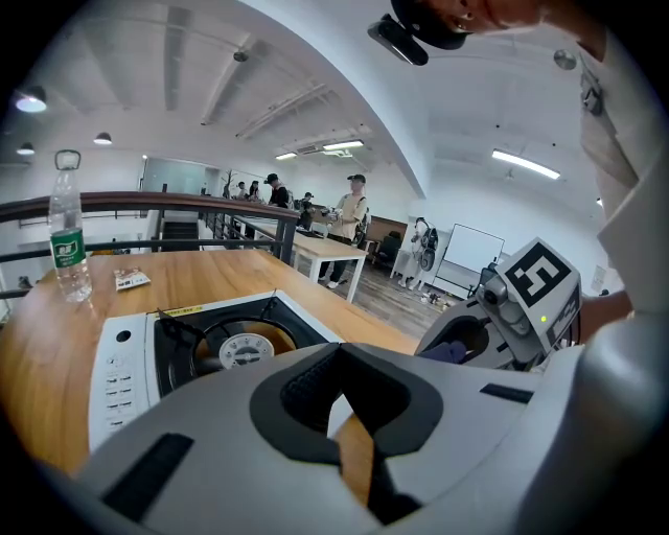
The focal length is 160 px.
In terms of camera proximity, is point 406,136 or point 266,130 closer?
point 406,136

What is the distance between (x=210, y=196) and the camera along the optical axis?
63.2 cm

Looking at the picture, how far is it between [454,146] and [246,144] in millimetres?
6007

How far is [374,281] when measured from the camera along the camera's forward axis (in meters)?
3.201

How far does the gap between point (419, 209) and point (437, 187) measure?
68.7 cm

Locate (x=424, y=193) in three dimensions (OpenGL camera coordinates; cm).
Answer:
(198.9, 161.1, -303.9)

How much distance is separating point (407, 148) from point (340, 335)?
2.521 meters

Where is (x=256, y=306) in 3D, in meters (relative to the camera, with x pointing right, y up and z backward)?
(-0.135, -0.070, -0.253)

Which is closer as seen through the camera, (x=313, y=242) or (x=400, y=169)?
(x=313, y=242)

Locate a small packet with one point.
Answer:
(131, 278)

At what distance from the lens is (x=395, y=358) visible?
7.5 centimetres

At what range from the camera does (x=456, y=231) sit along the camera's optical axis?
299.3 centimetres

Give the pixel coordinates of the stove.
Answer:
(123, 361)

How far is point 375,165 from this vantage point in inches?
158.79

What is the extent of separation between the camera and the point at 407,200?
3.724m

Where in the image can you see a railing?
(157,204)

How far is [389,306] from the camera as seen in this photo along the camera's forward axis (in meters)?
2.334

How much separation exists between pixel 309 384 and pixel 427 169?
3.853 m

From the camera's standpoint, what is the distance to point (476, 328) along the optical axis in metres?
0.137

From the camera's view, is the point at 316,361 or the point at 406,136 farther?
the point at 406,136
